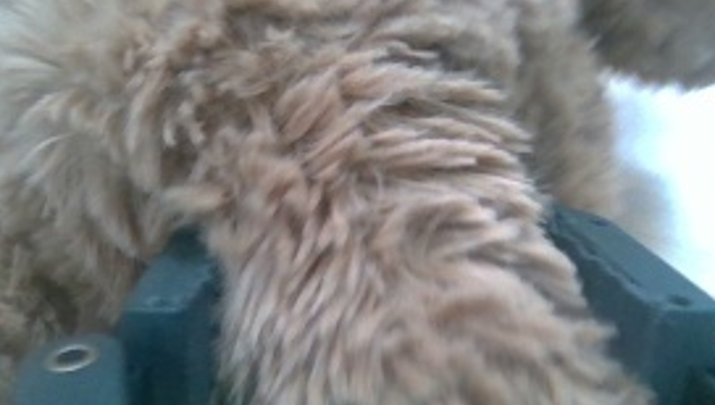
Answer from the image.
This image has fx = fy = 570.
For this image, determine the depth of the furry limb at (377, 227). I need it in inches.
3.0 in

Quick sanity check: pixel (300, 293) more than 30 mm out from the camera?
yes

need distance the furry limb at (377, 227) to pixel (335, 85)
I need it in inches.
0.8 in

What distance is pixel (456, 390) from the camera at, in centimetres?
7.0 cm

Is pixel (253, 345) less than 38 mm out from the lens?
no

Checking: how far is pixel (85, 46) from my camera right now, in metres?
0.084 m

